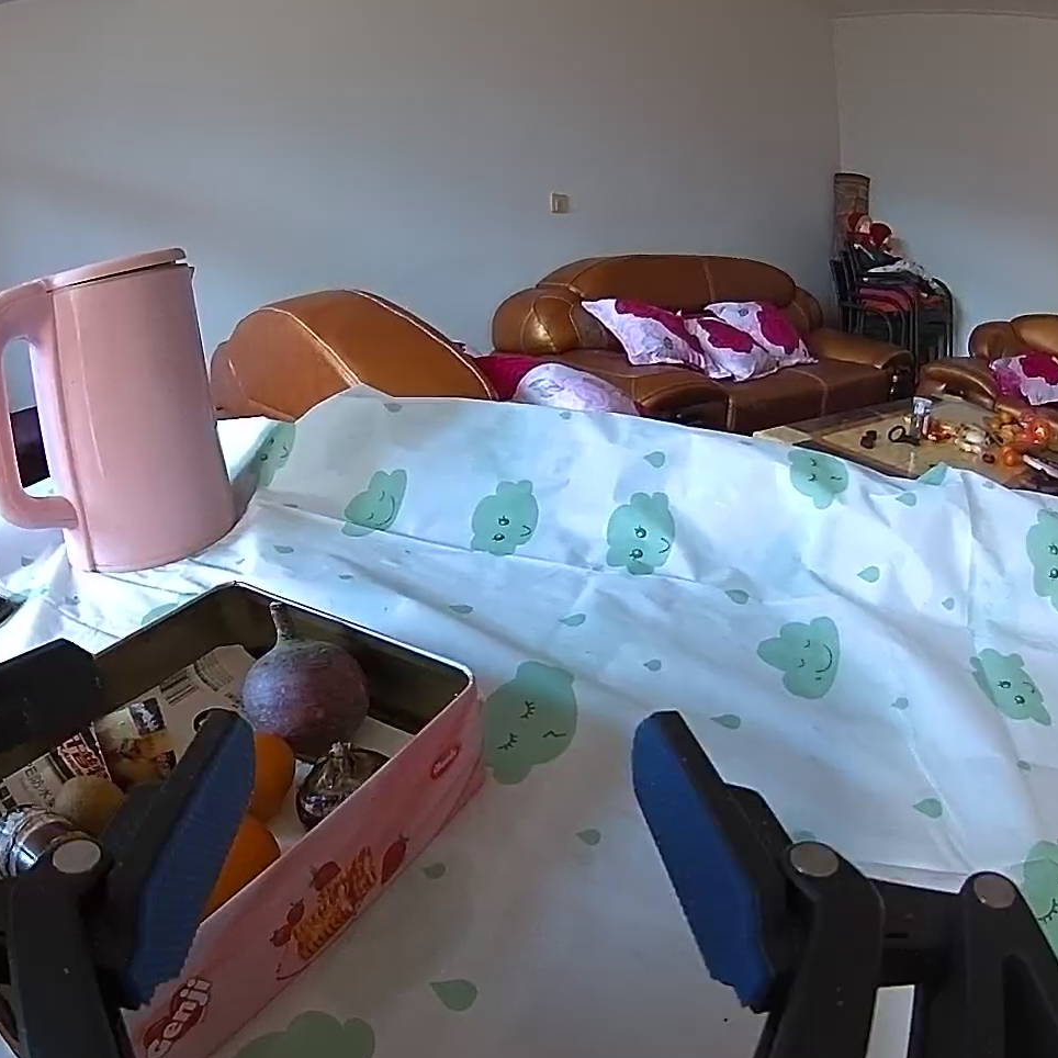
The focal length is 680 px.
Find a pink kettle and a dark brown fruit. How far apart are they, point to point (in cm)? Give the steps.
Pink kettle: at (117, 366), depth ≈ 39.9 cm
Dark brown fruit: at (307, 688), depth ≈ 25.1 cm
Offset across the image ≈ 23.8 cm
Depth offset = 39.9 − 25.1 = 14.8 cm
Distance = √(offset across the image² + depth offset²) = √(23.8² + 14.8²) = 28.0 cm
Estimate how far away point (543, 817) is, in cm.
23.6
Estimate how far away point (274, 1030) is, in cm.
15.9
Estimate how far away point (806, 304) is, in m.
3.197
